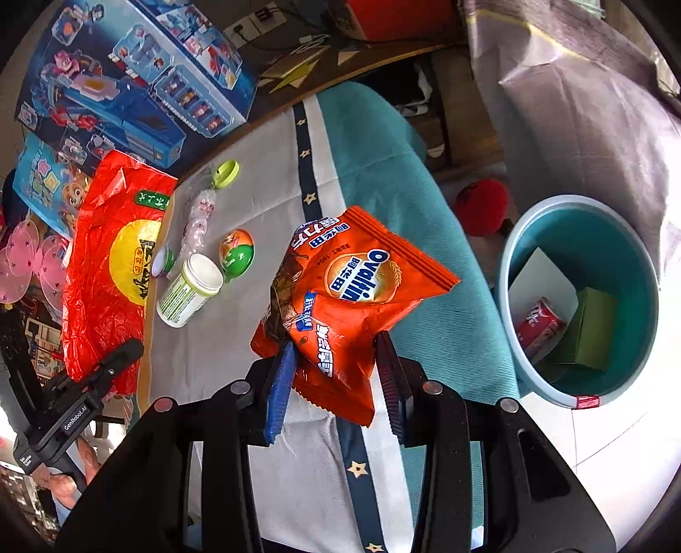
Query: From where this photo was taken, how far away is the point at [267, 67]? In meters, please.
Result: Depth: 0.525 meters.
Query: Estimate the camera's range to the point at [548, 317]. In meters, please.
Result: Close to 0.247 meters.
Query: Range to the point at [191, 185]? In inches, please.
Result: I'd estimate 15.7 inches.
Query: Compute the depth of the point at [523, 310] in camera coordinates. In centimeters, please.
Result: Its depth is about 29.4 centimeters.
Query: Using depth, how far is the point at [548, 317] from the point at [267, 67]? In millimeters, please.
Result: ~808 millimeters
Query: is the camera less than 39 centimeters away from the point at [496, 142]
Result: no
